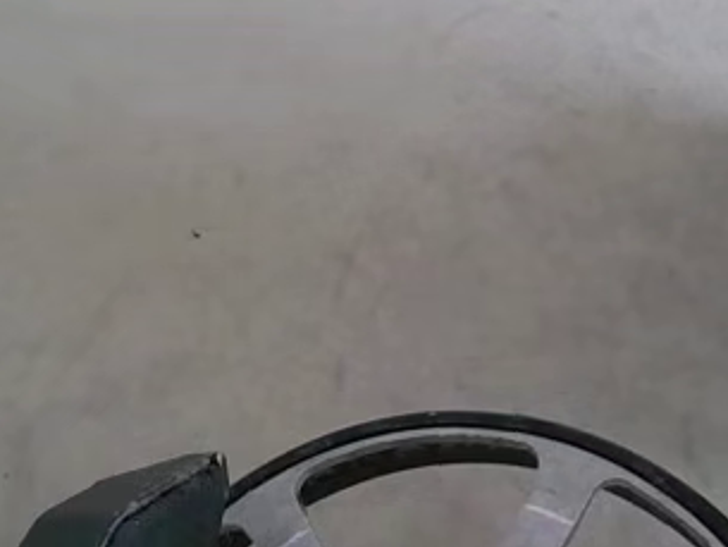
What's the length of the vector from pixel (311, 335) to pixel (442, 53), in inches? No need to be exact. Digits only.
3
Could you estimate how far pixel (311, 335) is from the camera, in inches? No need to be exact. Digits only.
6
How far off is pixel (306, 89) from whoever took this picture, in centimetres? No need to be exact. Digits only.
21
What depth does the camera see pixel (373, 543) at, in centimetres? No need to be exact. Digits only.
13
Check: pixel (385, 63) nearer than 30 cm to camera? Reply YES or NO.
YES
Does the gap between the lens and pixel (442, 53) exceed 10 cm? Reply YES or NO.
YES
